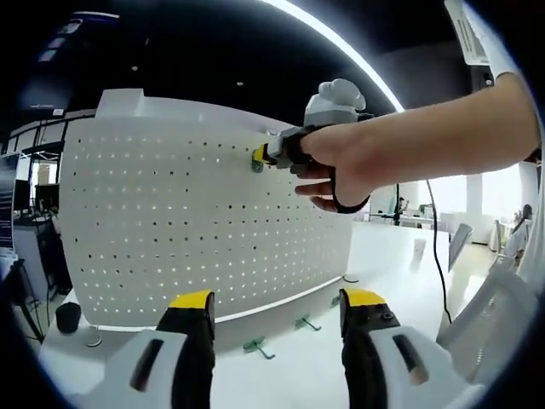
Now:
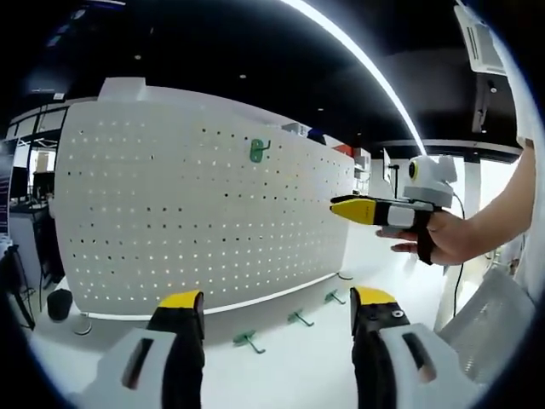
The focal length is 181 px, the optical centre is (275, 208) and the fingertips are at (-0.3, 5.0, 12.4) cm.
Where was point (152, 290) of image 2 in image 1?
[162, 301]
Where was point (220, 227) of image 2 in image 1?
[225, 238]
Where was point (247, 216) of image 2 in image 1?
[252, 225]
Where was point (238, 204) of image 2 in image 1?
[243, 214]
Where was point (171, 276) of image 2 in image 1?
[180, 287]
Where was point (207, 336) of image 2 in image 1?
[217, 341]
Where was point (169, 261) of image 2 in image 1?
[176, 273]
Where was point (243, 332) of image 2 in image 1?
[253, 339]
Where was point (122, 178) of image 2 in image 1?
[126, 193]
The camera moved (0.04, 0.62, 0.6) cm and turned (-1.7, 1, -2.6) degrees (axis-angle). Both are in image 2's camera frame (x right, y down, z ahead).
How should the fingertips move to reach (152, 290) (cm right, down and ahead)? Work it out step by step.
Match in image 1: (162, 301)
Lens distortion: too large to triangulate
Estimated depth ≈ 23.1 cm
Right of the camera ≈ -20.8 cm
Down from the camera ≈ 14.0 cm
Offset = (right, down, depth) − fingertips = (-20.8, 14.0, 23.1) − (-0.3, 5.0, 12.4) = (-20.5, 9.0, 10.7) cm
Between the fingers? no
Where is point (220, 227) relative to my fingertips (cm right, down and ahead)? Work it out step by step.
Match in image 1: (225, 238)
Lens distortion: small
With the camera's turn undone = (225, 238) rotated by (1.7, -1, 2.6) degrees = (221, 230)
Disparity in y = 230 − 227 = 3 px, too small to triangulate
Estimated depth ≈ 29.6 cm
Right of the camera ≈ -9.4 cm
Down from the camera ≈ 3.4 cm
Offset = (right, down, depth) − fingertips = (-9.4, 3.4, 29.6) − (-0.3, 5.0, 12.4) = (-9.1, -1.6, 17.2) cm
Between the fingers? no
